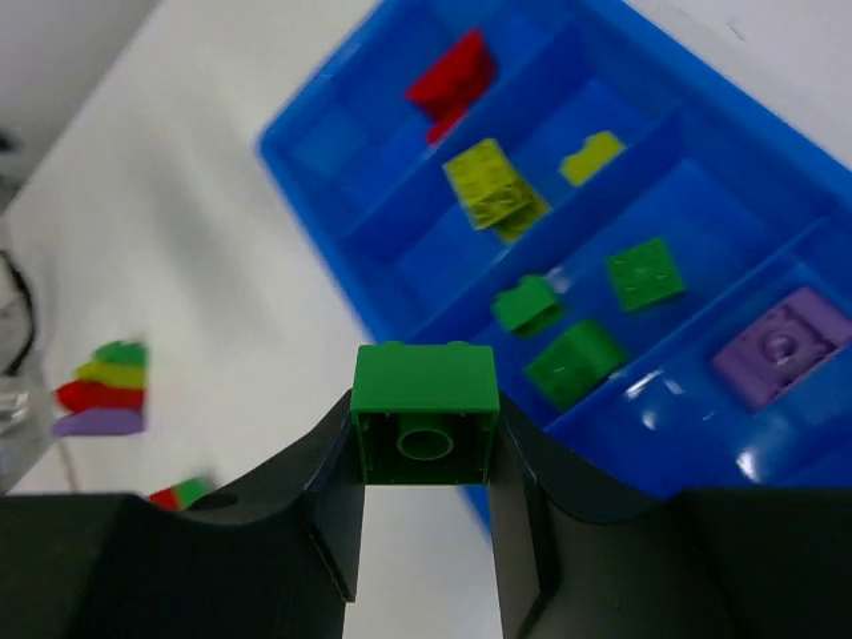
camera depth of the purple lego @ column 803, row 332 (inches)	9.3
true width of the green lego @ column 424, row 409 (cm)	3.3
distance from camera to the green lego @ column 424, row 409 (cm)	11.2
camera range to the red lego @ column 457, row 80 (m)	0.338
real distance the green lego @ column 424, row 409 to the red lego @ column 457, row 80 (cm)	28.8
